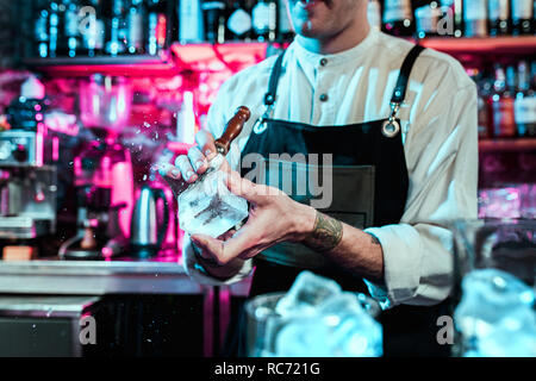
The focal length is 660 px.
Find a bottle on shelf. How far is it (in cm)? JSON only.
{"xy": [503, 105], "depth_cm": 213.9}
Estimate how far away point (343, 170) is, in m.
1.26
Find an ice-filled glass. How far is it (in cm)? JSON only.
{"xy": [313, 322], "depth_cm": 62.1}
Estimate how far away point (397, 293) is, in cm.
105.1
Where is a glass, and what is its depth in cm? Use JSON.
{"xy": [274, 322], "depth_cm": 62.5}
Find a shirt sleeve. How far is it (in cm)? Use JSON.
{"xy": [431, 201], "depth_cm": 115.6}
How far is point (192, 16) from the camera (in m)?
2.27
